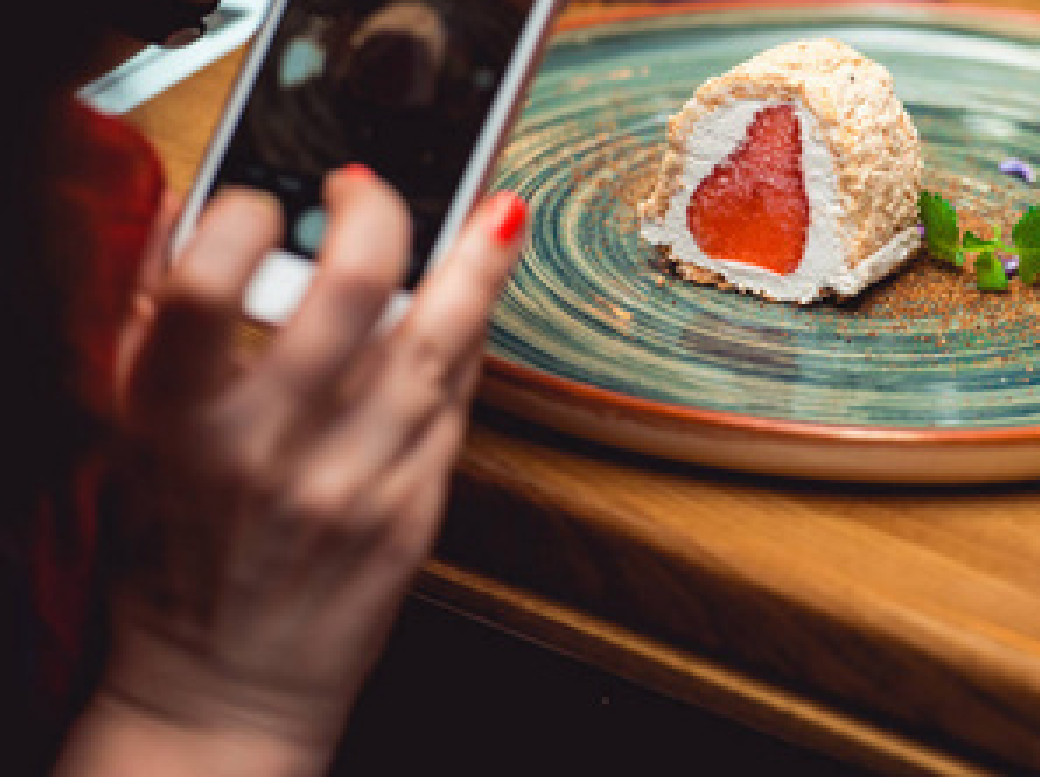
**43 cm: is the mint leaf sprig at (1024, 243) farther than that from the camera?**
yes

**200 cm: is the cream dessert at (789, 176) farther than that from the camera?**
no

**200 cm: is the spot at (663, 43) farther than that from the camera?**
no

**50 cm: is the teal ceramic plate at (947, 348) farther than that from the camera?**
yes

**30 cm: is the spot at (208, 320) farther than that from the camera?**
yes

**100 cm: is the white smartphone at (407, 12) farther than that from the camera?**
no

